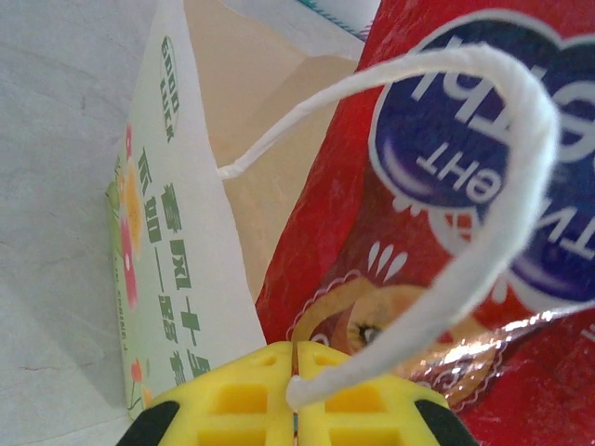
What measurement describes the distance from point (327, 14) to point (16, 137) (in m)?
0.454

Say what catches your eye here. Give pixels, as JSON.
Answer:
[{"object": "white handle", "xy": [520, 139]}]

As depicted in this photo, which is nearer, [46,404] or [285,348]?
[285,348]

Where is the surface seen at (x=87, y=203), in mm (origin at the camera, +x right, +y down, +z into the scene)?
(-183, -18, 324)

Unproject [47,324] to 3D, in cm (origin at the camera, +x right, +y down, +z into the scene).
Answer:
(-19.7, 8.1, 29.2)

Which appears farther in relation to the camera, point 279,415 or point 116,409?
point 116,409

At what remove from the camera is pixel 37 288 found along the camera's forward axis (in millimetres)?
293

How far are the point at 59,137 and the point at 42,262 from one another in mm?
111

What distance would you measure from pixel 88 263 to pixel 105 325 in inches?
2.20

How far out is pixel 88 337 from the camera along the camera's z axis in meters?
0.305

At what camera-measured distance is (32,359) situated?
283 millimetres

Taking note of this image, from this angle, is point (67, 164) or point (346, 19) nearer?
point (67, 164)

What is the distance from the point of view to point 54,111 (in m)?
0.323

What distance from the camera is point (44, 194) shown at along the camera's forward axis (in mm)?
307

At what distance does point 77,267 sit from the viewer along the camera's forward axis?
31.0 cm

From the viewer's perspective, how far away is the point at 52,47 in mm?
332

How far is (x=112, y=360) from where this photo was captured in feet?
1.022
